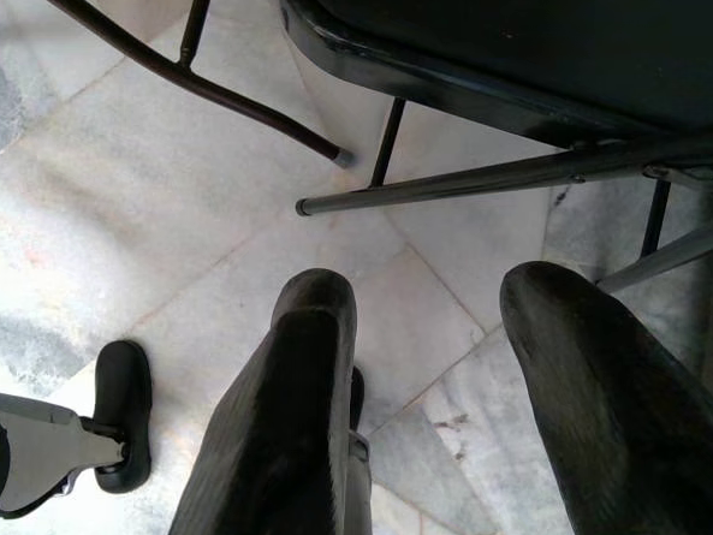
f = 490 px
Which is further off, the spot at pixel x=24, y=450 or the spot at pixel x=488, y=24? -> spot at pixel x=24, y=450
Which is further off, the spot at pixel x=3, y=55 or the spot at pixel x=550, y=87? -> spot at pixel x=3, y=55
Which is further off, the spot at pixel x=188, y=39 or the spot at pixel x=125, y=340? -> spot at pixel x=125, y=340
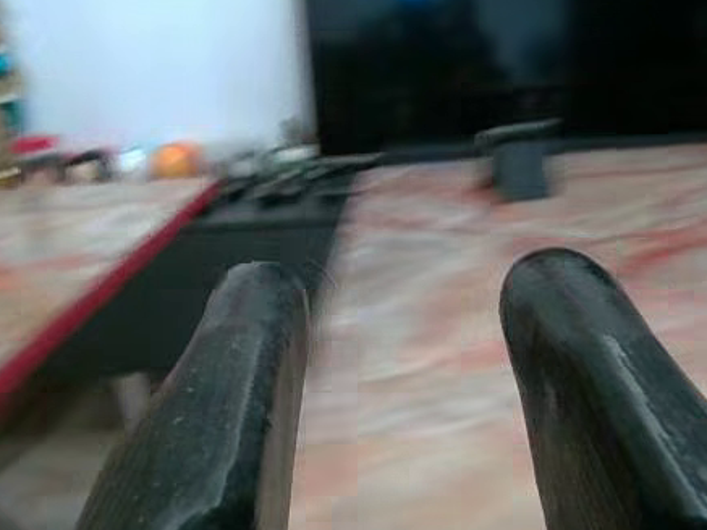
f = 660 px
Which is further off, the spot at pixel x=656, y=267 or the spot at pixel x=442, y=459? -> spot at pixel x=656, y=267
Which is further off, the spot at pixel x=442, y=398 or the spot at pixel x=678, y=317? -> spot at pixel x=678, y=317
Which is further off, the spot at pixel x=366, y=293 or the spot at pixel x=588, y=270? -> spot at pixel x=366, y=293
